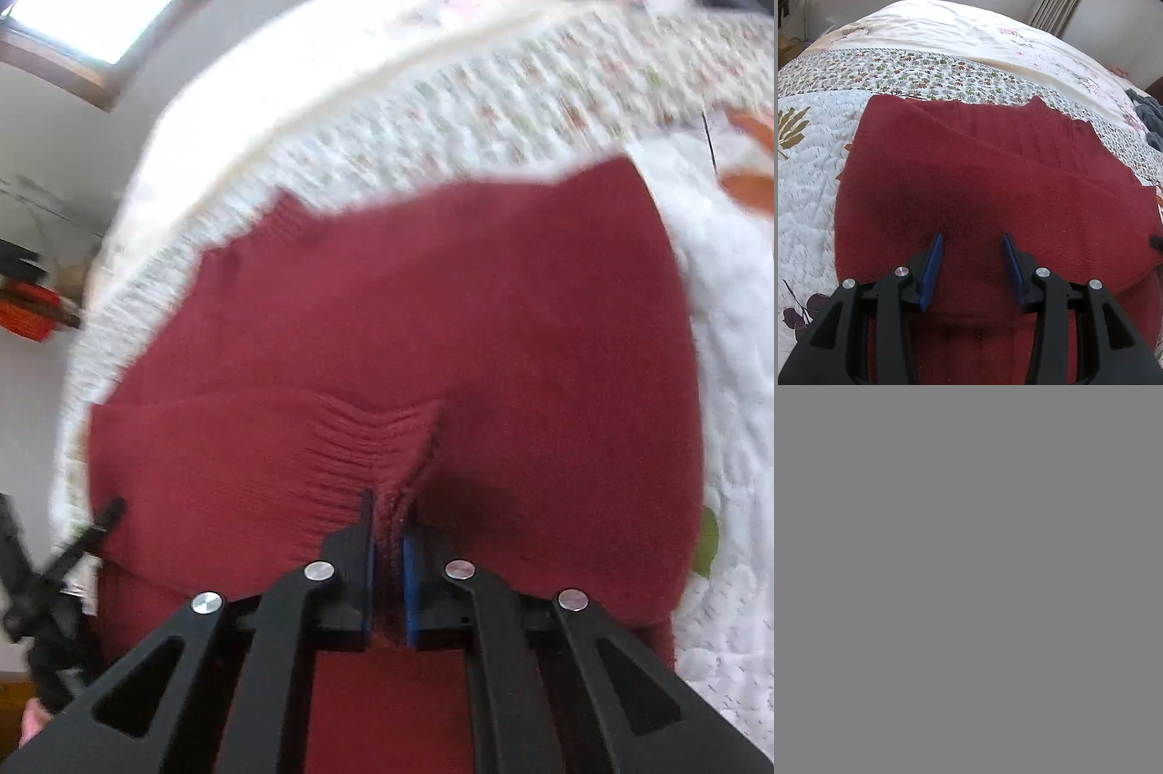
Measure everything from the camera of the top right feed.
Measured point to point, the spot at column 1031, row 45 and the dark red knit sweater located at column 972, row 178 are 70.1 centimetres apart.
The vector from the spot at column 996, row 225 to the spot at column 1103, row 95 has a length of 67.2 centimetres.
The camera depth at the dark red knit sweater located at column 972, row 178 is 13.4 centimetres.
From the lens, the spot at column 996, row 225 is about 12.4 centimetres away.
As the crow flies, the spot at column 1068, row 219 to the spot at column 1064, row 64 is 66.6 centimetres.
